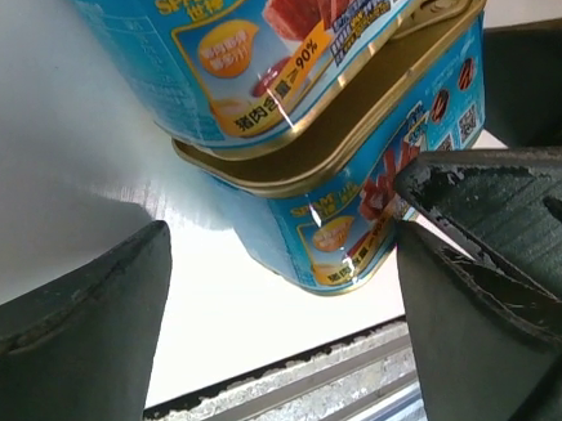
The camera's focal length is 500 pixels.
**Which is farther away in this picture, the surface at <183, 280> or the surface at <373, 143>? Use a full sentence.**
Given the surface at <183, 280> and the surface at <373, 143>, the farther one from the lens is the surface at <183, 280>.

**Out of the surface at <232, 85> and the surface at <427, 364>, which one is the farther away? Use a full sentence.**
Comparing the surface at <427, 364> and the surface at <232, 85>, the more distant object is the surface at <427, 364>.

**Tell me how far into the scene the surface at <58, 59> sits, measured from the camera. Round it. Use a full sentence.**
Seen from the camera, the surface at <58, 59> lies at a depth of 5 inches.

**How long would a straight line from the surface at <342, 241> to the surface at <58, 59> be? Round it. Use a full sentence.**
distance from the surface at <342, 241> to the surface at <58, 59> is roughly 3 inches

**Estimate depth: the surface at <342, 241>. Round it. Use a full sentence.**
The surface at <342, 241> sits 5 inches from the camera.

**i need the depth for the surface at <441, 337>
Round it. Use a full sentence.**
The surface at <441, 337> sits 4 inches from the camera.

